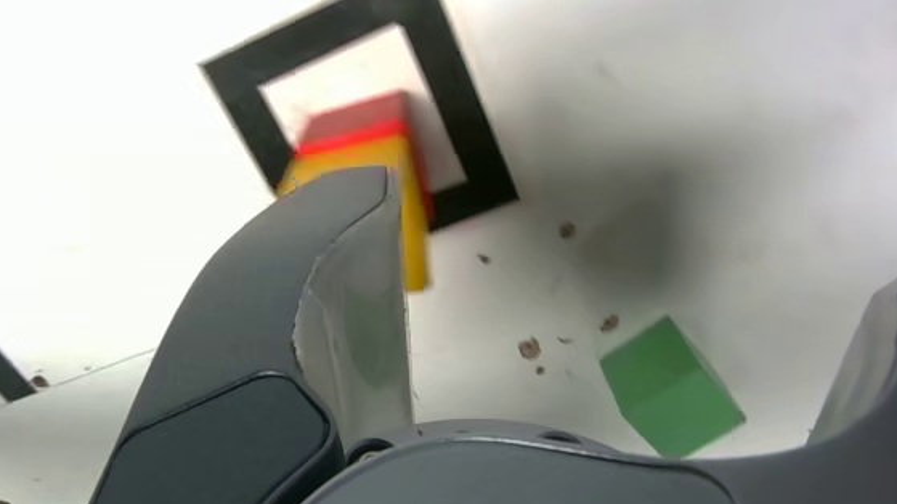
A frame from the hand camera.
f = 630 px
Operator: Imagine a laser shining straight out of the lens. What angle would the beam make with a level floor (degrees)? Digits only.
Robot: 62
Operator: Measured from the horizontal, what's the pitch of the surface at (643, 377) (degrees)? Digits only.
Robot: 89
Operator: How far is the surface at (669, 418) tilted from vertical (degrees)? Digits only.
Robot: 83
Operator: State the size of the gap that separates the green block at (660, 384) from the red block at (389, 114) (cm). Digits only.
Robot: 13.1
